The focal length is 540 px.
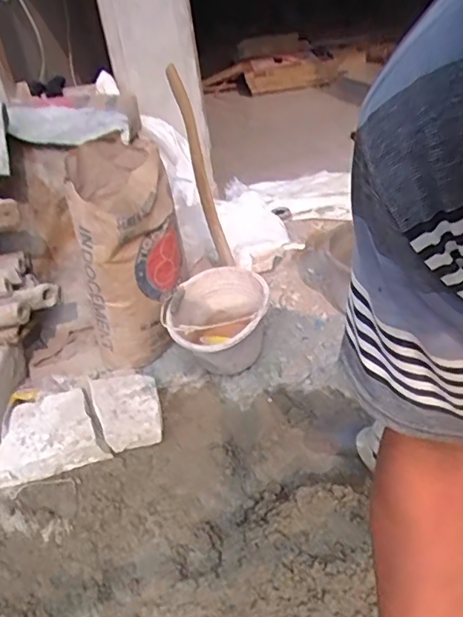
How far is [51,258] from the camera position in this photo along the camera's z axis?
1580mm

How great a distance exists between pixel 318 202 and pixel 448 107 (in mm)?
2009

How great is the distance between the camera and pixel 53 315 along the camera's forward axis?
5.237 feet

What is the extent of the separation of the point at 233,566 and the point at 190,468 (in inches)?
9.85

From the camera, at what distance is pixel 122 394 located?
52.35 inches

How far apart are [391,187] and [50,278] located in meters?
1.546

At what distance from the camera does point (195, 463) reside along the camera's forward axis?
4.070 feet

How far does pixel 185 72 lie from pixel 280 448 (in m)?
1.472

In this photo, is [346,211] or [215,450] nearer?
[215,450]

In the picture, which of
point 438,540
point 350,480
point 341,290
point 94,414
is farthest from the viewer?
point 341,290

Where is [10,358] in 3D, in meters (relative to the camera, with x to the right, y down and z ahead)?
(-0.556, 0.126, 1.351)

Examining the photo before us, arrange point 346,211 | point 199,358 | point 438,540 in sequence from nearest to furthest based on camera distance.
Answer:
point 438,540 → point 199,358 → point 346,211

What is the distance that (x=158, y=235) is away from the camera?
132.4 centimetres

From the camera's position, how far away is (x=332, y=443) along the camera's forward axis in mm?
1279

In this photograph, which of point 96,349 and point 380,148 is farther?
point 96,349

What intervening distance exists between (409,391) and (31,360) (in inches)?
55.36

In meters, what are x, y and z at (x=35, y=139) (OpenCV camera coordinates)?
(-0.573, -0.493, 1.568)

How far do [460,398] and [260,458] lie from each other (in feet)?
3.250

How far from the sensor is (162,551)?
1.133 m

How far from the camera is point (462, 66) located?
20.4 cm

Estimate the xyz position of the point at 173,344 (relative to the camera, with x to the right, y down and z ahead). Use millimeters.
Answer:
(-164, 102, 1531)

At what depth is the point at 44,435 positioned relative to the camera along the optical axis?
49.94 inches

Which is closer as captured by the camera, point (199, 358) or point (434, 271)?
point (434, 271)
